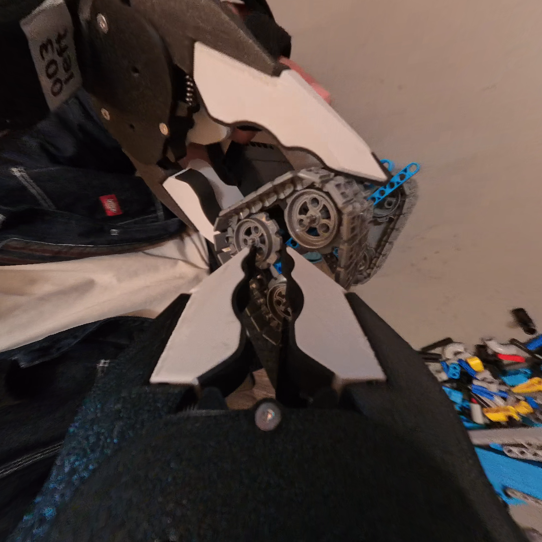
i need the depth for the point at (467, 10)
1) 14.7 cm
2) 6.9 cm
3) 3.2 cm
1)
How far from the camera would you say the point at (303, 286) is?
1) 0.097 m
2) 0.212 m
1)
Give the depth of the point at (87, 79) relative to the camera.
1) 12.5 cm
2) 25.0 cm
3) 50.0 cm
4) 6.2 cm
1)
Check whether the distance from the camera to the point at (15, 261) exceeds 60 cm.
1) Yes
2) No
2)
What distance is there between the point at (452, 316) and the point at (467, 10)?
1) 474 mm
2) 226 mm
2)
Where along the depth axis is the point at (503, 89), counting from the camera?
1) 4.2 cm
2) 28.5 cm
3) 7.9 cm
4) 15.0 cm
4)
